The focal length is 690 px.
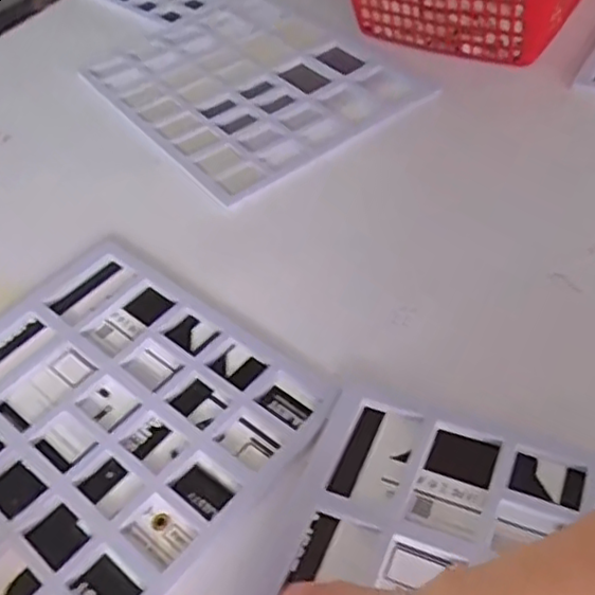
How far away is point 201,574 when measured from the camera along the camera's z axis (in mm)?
532

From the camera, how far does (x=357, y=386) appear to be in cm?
59.5

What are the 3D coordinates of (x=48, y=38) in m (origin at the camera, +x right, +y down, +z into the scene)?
(-0.388, -0.403, 1.077)

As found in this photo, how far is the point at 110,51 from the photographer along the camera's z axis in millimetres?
1035

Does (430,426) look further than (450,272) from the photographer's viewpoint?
No

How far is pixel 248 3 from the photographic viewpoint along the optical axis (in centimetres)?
109.7

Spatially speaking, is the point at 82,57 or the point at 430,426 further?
the point at 82,57

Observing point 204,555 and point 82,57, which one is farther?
point 82,57

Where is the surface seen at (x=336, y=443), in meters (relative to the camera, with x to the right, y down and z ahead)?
(0.032, 0.121, 0.575)

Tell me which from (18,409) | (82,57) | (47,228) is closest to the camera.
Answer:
(18,409)

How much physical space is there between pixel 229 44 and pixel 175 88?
0.132m

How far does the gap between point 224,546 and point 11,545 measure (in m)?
0.172

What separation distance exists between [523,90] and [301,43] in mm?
325

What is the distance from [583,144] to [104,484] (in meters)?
0.746

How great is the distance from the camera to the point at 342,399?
59.8 centimetres

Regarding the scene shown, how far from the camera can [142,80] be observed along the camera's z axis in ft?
3.214

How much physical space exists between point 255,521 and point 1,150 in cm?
62.4

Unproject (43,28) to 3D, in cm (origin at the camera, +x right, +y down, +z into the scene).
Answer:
(-40.4, -42.9, 110.1)

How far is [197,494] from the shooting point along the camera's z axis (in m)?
0.578

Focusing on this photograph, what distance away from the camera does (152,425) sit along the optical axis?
0.626 meters

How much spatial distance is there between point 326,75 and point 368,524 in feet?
2.143

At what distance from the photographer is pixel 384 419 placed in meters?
0.589

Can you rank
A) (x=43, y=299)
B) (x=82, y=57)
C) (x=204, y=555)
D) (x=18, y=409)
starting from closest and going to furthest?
(x=204, y=555)
(x=18, y=409)
(x=43, y=299)
(x=82, y=57)
